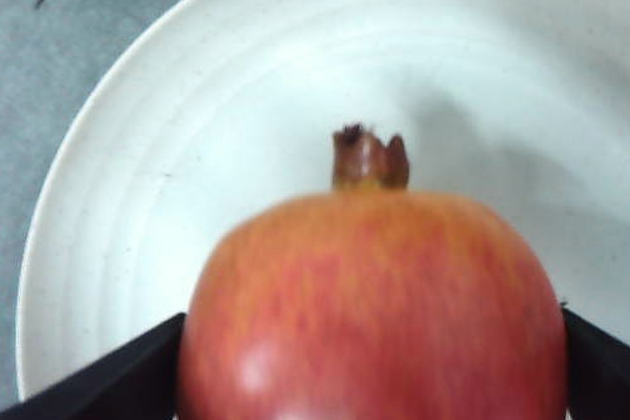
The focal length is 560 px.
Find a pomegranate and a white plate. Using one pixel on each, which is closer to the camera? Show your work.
Pomegranate: pixel (371, 351), depth ≈ 8.3 cm
White plate: pixel (553, 89), depth ≈ 14.6 cm
Comparison: 8.3 < 14.6
Answer: pomegranate
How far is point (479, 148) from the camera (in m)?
0.15
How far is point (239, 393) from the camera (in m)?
0.09
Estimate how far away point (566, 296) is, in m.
0.14
